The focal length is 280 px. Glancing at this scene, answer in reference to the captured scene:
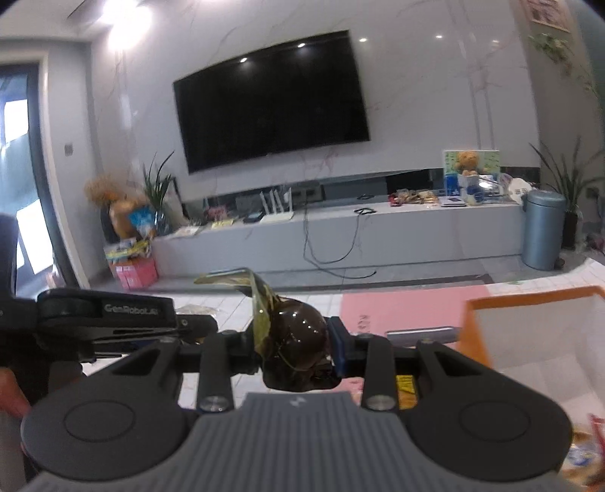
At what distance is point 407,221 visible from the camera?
141.2 centimetres

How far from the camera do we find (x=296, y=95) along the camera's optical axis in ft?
4.705

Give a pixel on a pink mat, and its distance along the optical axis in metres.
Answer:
(401, 307), 0.475 metres

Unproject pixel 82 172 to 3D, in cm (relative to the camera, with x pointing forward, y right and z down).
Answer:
(193.2, -195.4, -74.6)

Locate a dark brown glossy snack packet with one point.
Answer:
(298, 341)

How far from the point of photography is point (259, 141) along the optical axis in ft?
5.224

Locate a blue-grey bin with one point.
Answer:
(543, 235)

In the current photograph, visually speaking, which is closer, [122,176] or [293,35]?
[293,35]

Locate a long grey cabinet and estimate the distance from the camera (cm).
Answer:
(340, 235), 153.0 cm

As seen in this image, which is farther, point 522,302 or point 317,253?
point 317,253

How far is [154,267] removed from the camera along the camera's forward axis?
1937 mm

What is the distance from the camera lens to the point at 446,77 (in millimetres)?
1263

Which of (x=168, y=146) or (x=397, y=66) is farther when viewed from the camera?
(x=168, y=146)

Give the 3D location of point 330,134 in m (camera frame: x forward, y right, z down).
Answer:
(1.485, 0.177, -0.677)

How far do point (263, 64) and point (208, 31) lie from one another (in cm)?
60.6

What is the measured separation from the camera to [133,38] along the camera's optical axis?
155.4 cm

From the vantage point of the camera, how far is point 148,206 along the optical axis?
1.978 m

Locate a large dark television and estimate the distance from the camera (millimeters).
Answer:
(270, 100), 1477 millimeters

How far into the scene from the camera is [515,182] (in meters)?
1.241

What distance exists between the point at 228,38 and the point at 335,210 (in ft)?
4.546

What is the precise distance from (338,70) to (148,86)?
146.7 cm

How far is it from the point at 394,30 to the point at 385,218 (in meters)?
1.173
